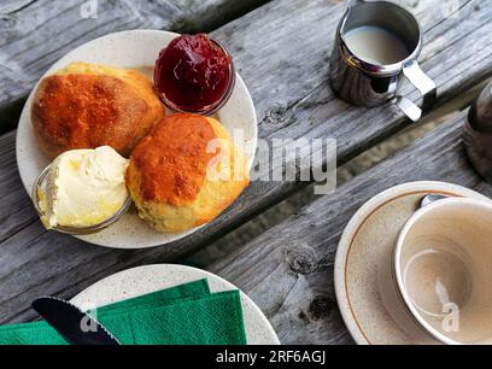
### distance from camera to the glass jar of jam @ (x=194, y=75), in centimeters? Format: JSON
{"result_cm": 76.8}

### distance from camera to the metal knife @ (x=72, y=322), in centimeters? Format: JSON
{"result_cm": 70.9}

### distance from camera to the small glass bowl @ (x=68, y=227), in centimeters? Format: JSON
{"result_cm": 73.4}

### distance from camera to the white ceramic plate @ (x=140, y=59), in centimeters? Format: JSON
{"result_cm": 79.6}

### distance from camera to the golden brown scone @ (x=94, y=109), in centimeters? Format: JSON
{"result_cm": 74.0}

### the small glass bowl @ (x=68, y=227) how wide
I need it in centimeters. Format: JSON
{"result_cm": 6.4}

